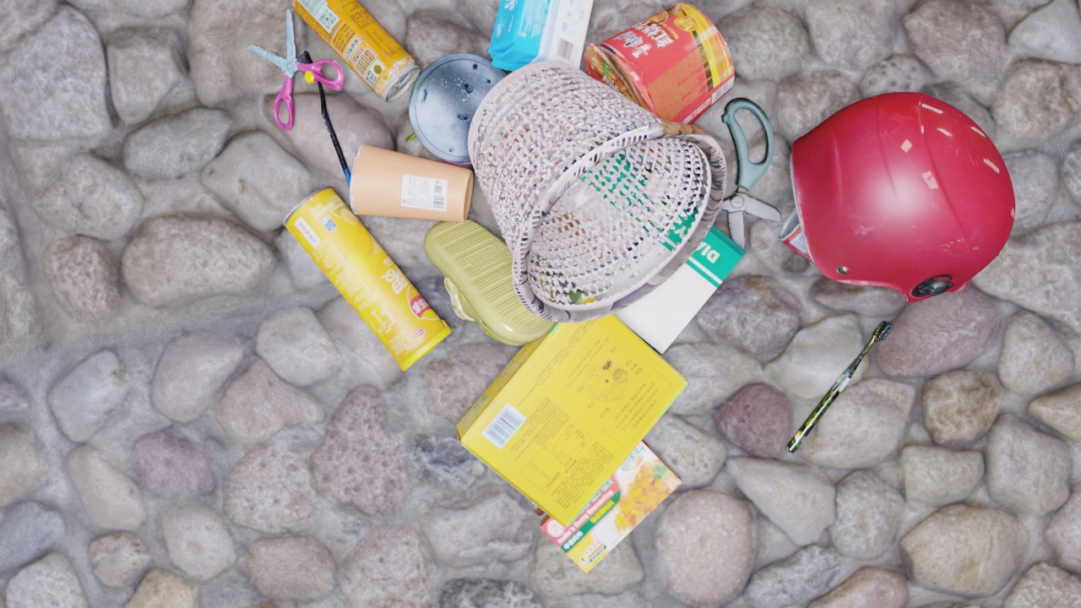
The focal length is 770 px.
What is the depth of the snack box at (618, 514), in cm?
89.9
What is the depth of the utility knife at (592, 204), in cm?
88.4
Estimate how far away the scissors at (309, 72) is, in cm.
87.0
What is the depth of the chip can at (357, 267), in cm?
86.6
